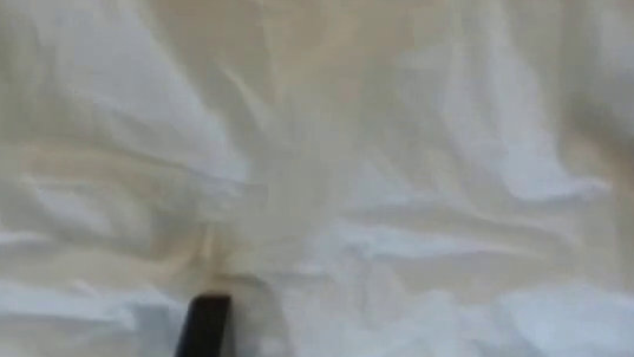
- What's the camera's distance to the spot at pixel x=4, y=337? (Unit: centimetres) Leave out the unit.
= 15.0
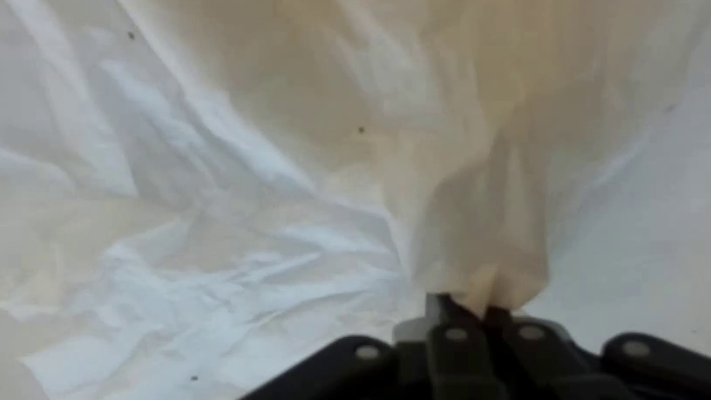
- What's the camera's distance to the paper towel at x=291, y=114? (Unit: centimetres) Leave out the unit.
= 15.7
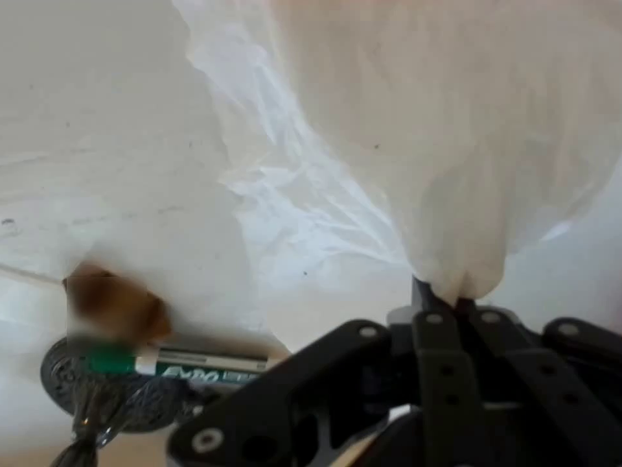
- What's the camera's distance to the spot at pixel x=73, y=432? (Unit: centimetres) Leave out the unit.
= 30.2
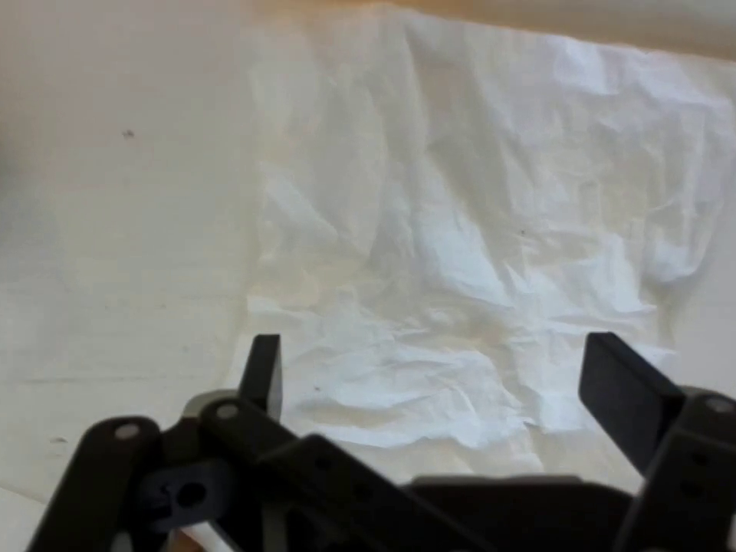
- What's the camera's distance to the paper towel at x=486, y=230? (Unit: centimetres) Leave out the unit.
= 23.1
